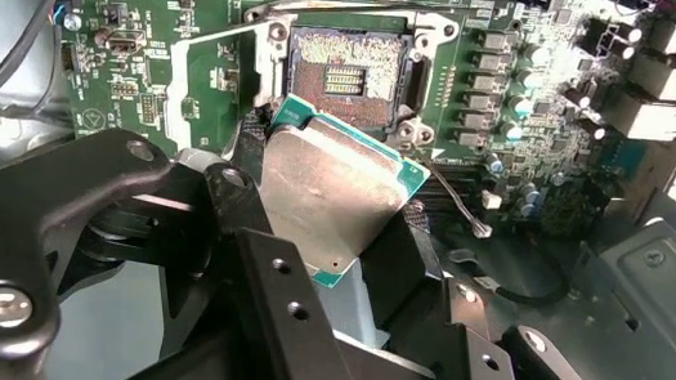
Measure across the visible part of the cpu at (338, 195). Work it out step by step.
True size ≈ 4.1 cm
Edges: (271, 136), (379, 231)
Size in the image = √((379 - 271)² + (231 - 136)²) = 144 px
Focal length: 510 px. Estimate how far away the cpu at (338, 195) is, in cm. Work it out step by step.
Depth = focal length · true size / size in the image = 510 · 4.1 / 144 = 14.5 cm
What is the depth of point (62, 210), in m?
0.084
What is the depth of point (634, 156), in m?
0.270
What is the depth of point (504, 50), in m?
0.250
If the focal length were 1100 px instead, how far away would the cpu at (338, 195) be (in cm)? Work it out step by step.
Depth = focal length · true size / size in the image = 1100 · 4.1 / 144 = 31.3 cm
